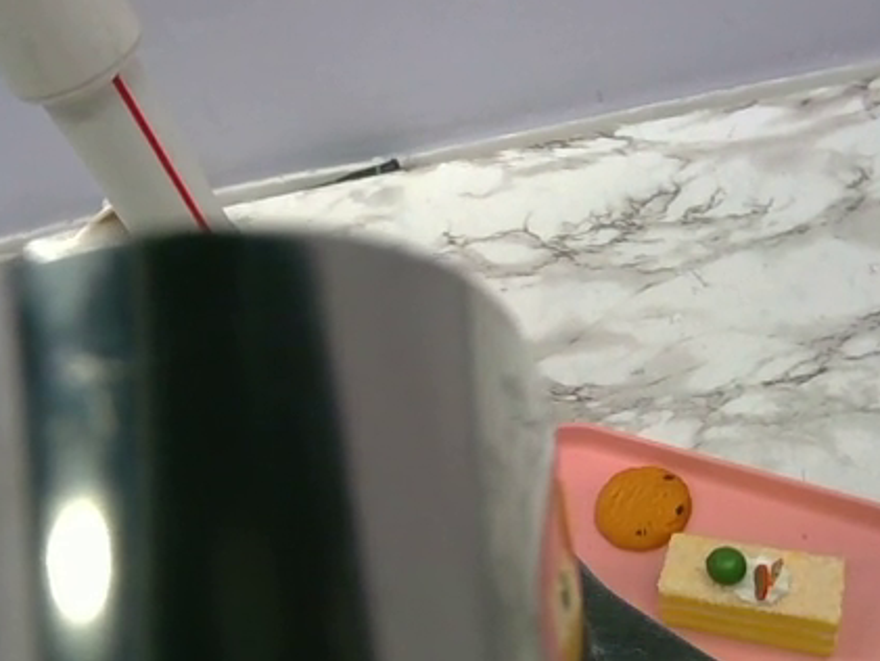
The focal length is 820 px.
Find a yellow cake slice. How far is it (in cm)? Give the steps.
Location: (786, 597)
Opposite edges: (659, 579), (840, 608)
Apparent size = √((840 - 659)² + (608 - 579)²) = 183 px
Physical size ≈ 6.5 cm
Distance from the camera = focal length · physical size / apparent size = 820 · 6.5 / 183 = 29.1 cm
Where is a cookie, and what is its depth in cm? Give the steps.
Location: (642, 505)
Opposite edges: (609, 540), (674, 475)
Apparent size = √((674 - 609)² + (540 - 475)²) = 92 px
Physical size ≈ 4.2 cm
Distance from the camera = focal length · physical size / apparent size = 820 · 4.2 / 92 = 37.4 cm
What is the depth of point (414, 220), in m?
0.552
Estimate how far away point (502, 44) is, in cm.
54.3
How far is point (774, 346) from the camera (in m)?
0.411
